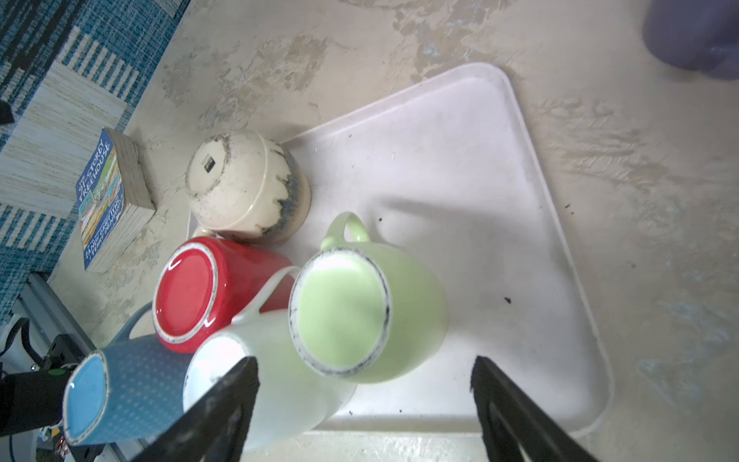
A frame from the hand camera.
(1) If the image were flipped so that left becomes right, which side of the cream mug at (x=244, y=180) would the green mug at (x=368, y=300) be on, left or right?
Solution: left
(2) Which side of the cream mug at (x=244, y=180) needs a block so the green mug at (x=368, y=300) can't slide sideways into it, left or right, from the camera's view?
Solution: right
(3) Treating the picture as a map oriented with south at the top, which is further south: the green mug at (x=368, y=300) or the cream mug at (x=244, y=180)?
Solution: the cream mug
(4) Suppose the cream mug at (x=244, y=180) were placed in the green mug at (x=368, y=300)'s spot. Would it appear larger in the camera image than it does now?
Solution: yes
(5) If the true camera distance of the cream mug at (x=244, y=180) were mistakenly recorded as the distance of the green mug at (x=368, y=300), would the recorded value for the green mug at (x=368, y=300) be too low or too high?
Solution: too high
